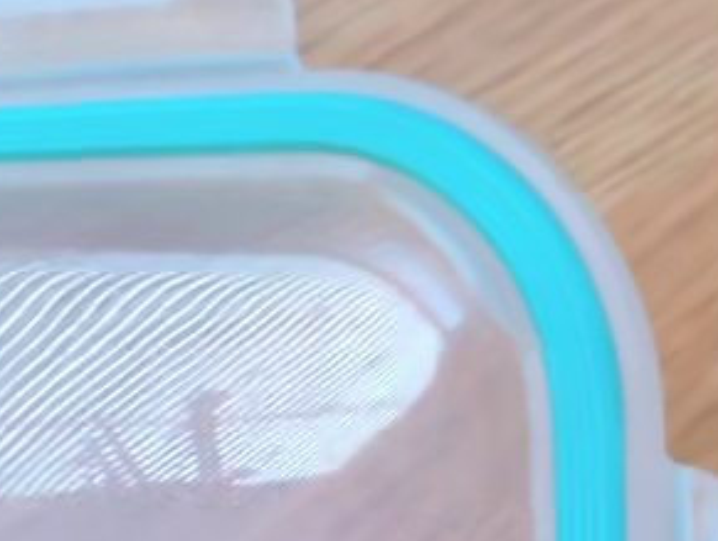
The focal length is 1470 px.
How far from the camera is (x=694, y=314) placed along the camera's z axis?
0.212 metres

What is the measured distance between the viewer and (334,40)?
0.679ft

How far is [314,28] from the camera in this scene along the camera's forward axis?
0.207m

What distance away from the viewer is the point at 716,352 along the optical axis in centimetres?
21.3

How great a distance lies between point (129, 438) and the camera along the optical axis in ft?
0.665

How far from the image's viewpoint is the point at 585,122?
21.0 cm

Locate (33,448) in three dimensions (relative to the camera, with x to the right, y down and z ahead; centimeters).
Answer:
(-4.5, 2.4, 20.3)

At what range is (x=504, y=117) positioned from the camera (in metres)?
0.209

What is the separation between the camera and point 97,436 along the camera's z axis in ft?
0.665

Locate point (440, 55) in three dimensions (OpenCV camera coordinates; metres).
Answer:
(0.012, -0.030, 0.208)

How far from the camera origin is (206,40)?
20.6 cm

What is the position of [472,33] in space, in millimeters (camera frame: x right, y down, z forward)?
(16, -33, 209)
